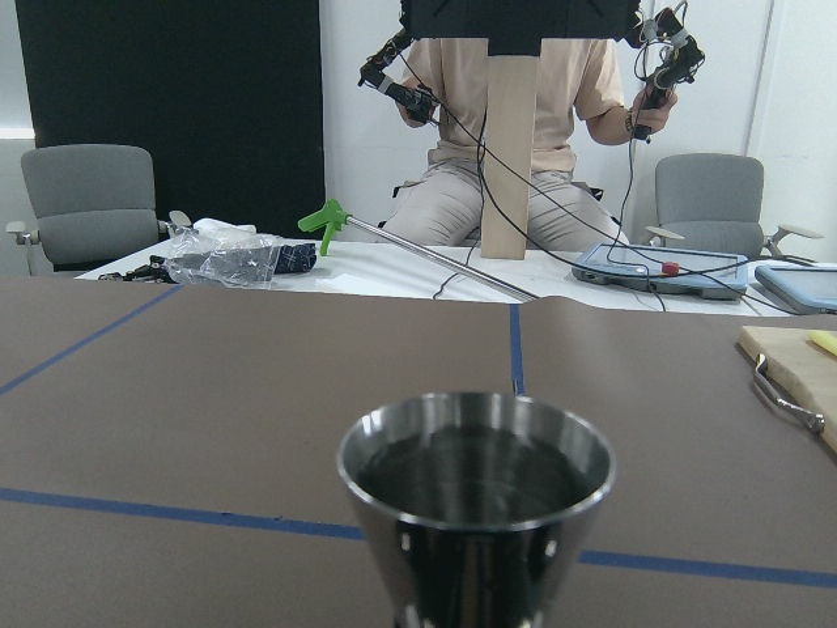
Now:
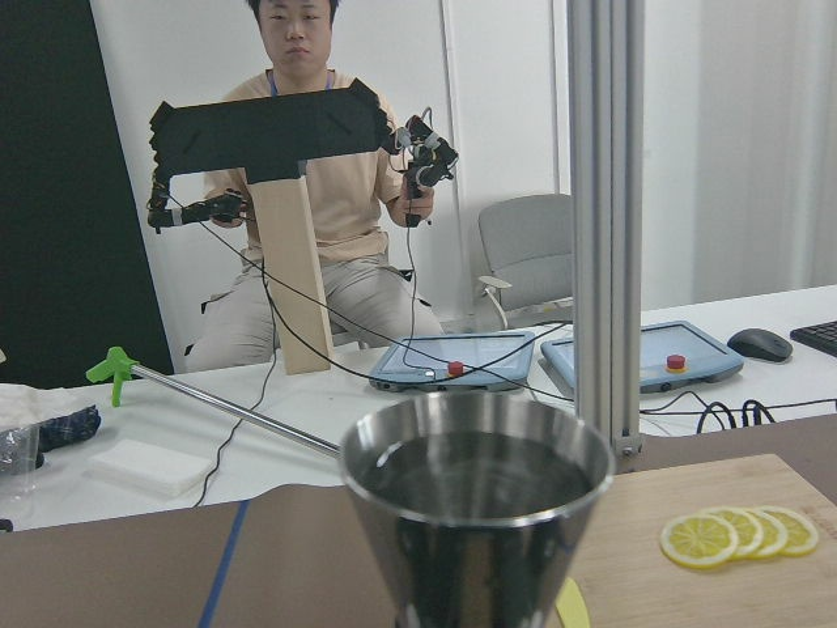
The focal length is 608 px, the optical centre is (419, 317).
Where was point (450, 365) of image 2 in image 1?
[664, 265]
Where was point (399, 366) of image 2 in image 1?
[604, 261]
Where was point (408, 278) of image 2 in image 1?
[598, 197]
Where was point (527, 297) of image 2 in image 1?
hidden
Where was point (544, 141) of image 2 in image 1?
[742, 98]
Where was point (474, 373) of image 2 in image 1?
[690, 276]
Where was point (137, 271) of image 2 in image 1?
[313, 166]
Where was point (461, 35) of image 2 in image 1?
out of view
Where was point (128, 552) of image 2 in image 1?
[415, 317]
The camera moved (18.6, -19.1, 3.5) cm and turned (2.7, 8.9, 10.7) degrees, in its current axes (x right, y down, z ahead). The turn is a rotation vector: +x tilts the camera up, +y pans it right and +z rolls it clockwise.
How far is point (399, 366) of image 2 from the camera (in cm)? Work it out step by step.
Same point in image 1: (604, 261)
Lens distortion: small
Without the rotation = (604, 261) rotated by (-2.7, -8.9, -10.7) degrees = (494, 268)
Shift in y = 268 - 366 = -98 px
Pixels from centre = 268 - 317 = -49 px
Depth = (focal length * move down - pixels from centre * move ahead) / shift = (608 * (-19.1) - (-49) * 3.5) / (-98) = (-11612.8 - (-171.5)) / (-98) = -11441.3 / (-98) = 116.7 cm
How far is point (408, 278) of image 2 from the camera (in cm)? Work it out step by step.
Same point in image 1: (598, 197)
Lens distortion: small
Without the rotation = (598, 197) rotated by (-2.7, -8.9, -10.7) degrees = (477, 208)
Shift in y = 208 - 278 = -70 px
Pixels from centre = 208 - 317 = -109 px
Depth = (focal length * move down - pixels from centre * move ahead) / shift = (608 * (-19.1) - (-109) * 3.5) / (-70) = (-11612.8 - (-381.5)) / (-70) = -11231.3 / (-70) = 160.4 cm
